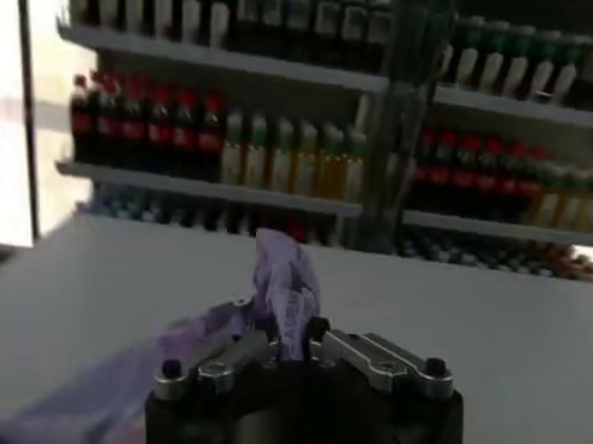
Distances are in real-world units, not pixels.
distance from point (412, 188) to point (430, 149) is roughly 13cm
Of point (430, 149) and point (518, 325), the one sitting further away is point (430, 149).
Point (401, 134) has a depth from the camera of 106cm.
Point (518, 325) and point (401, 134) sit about 63cm from each other.
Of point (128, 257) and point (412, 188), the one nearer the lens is point (128, 257).
